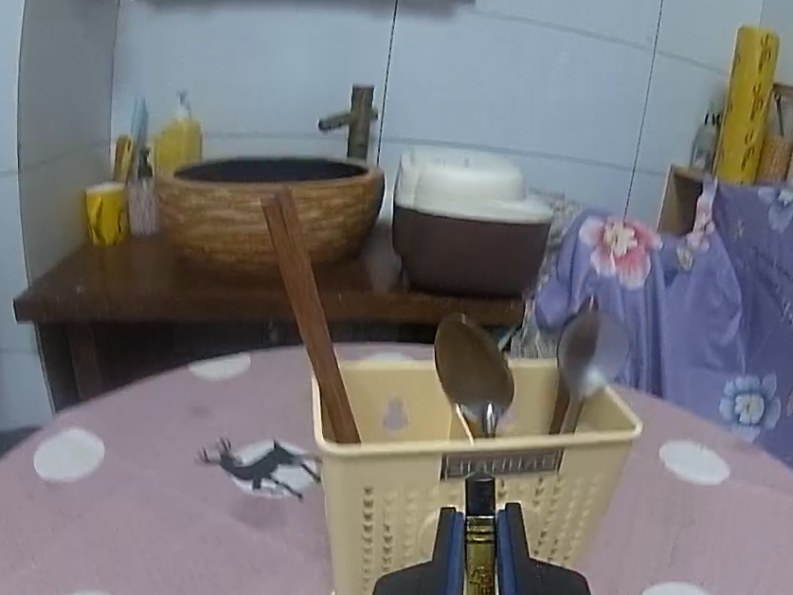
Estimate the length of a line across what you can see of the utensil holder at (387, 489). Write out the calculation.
Actual span: about 13.3 cm
Edge pixels: (324, 495), (626, 457)
Apparent span = sqrt((626 - 324)^2 + (495 - 457)^2) = 304 px
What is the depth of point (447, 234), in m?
0.765
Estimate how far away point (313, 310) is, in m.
0.248
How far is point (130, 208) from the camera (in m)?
0.923
